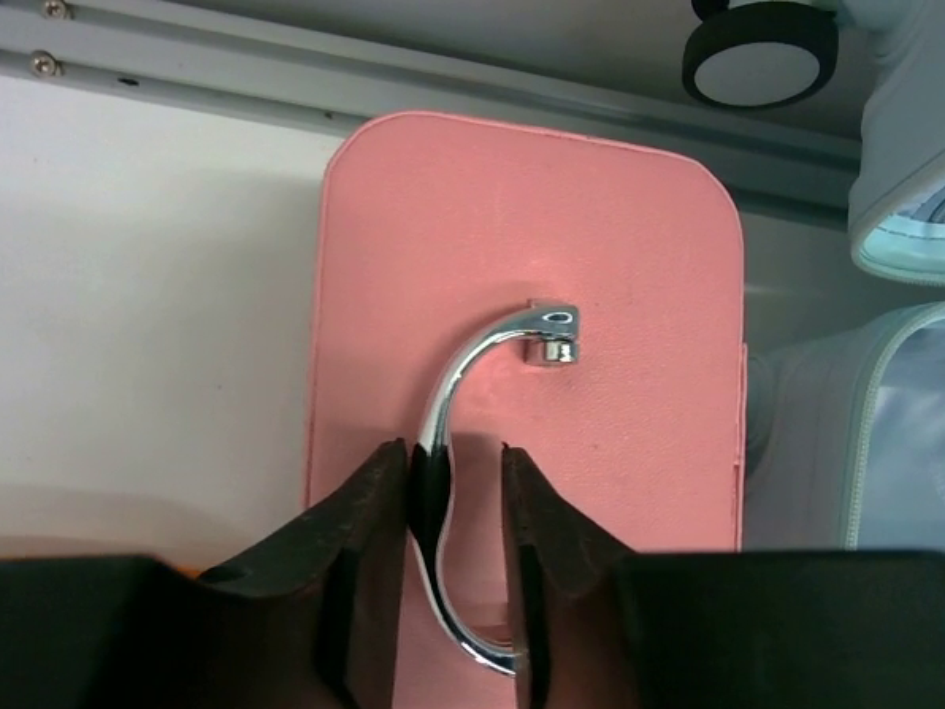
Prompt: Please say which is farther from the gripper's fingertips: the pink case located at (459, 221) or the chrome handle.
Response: the pink case

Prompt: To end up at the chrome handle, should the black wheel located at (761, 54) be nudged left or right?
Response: left

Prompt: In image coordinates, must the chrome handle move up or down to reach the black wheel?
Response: up

